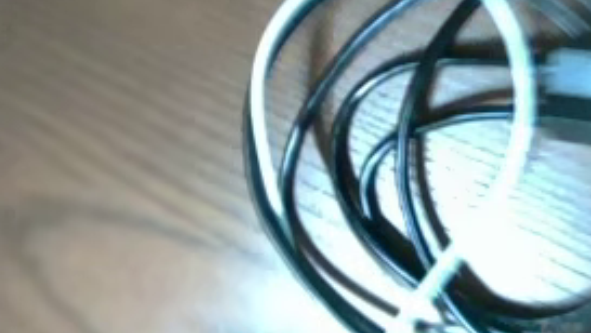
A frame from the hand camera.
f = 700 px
Which of the spot at pixel x=444, y=24 or the spot at pixel x=234, y=72 is the shorter distance from the camera? the spot at pixel x=444, y=24
Report the depth value at the spot at pixel x=250, y=31. about 22.7 cm
what depth is the spot at pixel x=351, y=148 at about 22.1 cm
